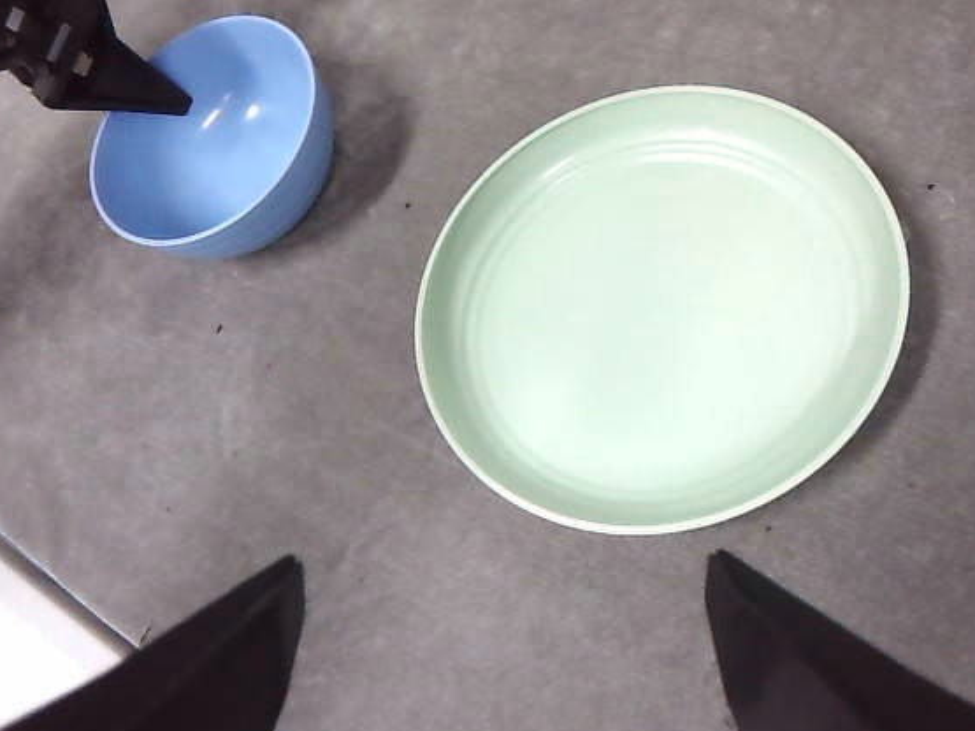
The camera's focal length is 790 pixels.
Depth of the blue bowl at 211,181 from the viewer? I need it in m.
Approximately 0.457 metres.

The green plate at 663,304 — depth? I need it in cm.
About 34.8 centimetres.

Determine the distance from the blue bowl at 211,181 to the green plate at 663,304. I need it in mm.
Around 274 millimetres.

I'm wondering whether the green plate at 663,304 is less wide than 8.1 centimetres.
no

